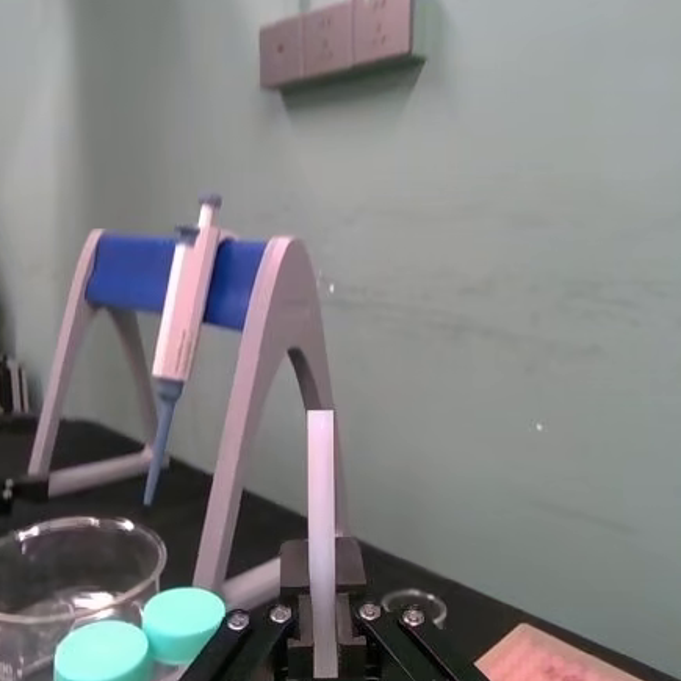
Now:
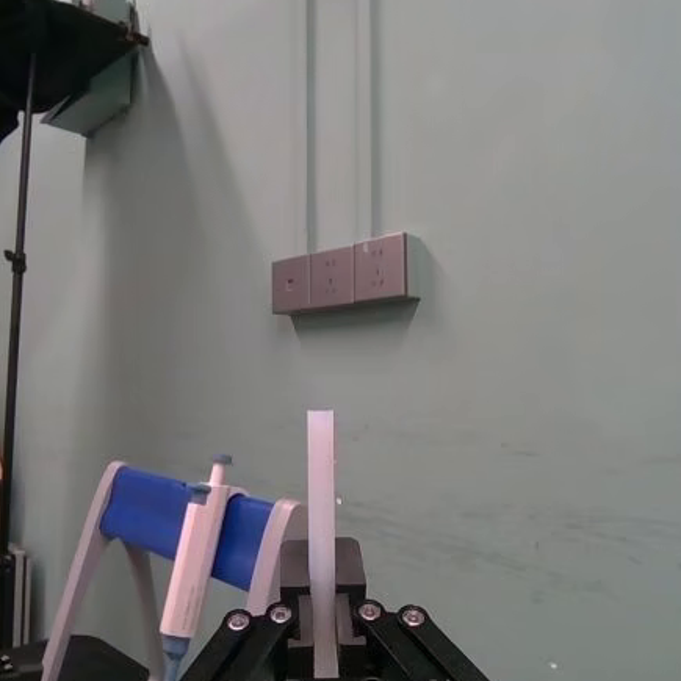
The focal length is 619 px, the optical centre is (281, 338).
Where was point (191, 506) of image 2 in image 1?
[179, 249]
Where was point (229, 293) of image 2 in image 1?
[212, 72]
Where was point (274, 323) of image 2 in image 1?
[263, 100]
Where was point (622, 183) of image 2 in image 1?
out of view
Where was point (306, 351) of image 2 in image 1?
[297, 130]
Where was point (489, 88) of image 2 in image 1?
out of view
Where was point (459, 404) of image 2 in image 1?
[463, 174]
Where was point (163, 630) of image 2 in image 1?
[155, 375]
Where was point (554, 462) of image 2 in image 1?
[561, 228]
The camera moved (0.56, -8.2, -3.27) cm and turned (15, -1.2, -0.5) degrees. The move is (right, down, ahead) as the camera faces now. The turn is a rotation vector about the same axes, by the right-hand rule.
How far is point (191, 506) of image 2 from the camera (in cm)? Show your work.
Match in image 1: (179, 249)
Lens distortion: small
With the camera's turn undone = (179, 249) rotated by (-15, 1.2, 0.5) degrees = (193, 411)
Parallax in y = 411 − 506 = -95 px
Pixels from centre = 411 − 338 = 73 px
Depth = (focal length × move down − pixels from centre × move ahead) / parallax = (619 × (-8.2) − 73 × (-3.27)) / (-95) = (-5075.8 − (-238.71)) / (-95) = -4837.09 / (-95) = 50.9 cm
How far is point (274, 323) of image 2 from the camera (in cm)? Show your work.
Match in image 1: (263, 100)
Lens distortion: small
With the camera's turn undone = (263, 100) rotated by (-15, 1.2, 0.5) degrees = (278, 273)
Parallax in y = 273 − 323 = -50 px
Pixels from centre = 273 − 338 = -65 px
Depth = (focal length × move down − pixels from centre × move ahead) / parallax = (619 × (-8.2) − (-65) × (-3.27)) / (-50) = (-5075.8 − 212.55) / (-50) = -5288.35 / (-50) = 105.8 cm
